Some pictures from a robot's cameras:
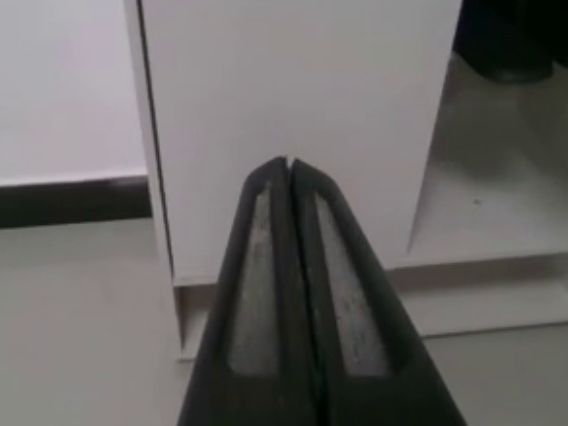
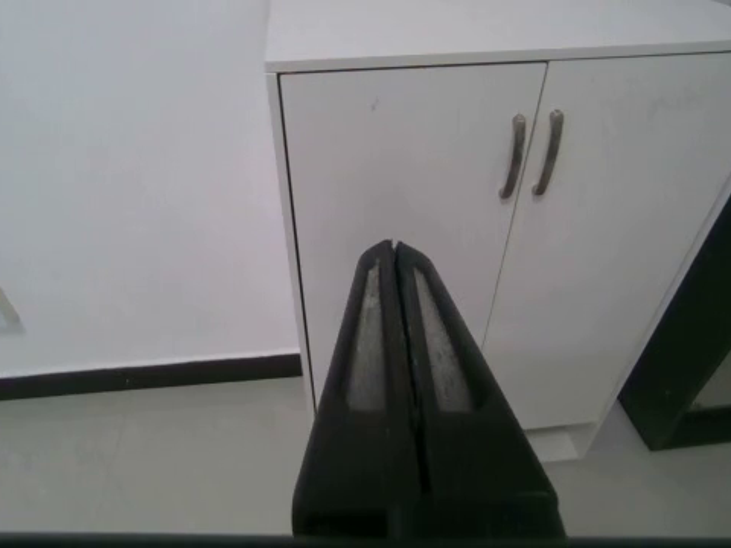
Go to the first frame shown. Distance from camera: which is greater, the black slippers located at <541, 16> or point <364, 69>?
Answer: The black slippers located at <541, 16>
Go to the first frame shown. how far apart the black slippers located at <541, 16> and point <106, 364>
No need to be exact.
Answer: Roughly 0.50 m
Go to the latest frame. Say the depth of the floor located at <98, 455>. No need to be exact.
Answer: Roughly 0.82 m
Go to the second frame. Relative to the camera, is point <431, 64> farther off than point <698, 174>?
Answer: No
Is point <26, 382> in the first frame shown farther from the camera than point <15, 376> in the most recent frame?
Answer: No
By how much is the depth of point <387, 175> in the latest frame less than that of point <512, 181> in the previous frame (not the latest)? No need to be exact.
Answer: 0.25 m
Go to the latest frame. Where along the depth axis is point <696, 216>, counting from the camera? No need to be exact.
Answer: Roughly 0.50 m
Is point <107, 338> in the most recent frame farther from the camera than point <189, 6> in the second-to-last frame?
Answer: Yes
